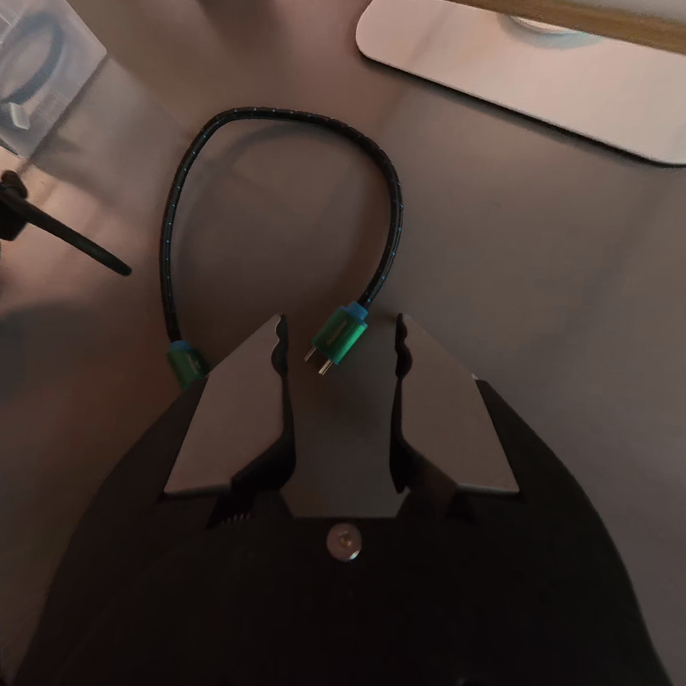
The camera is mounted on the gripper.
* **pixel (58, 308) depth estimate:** 23.3 cm
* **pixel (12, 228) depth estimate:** 13.3 cm
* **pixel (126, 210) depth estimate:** 23.3 cm
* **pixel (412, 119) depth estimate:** 17.7 cm
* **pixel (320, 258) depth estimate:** 17.7 cm
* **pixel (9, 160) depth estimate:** 28.4 cm
